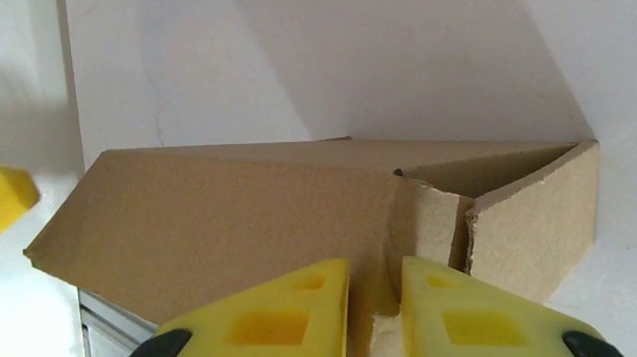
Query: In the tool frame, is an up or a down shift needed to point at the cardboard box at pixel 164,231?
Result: Down.
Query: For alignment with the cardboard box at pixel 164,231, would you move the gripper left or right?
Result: Left.
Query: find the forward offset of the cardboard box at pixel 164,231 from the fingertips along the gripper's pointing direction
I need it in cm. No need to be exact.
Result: ~4 centimetres.
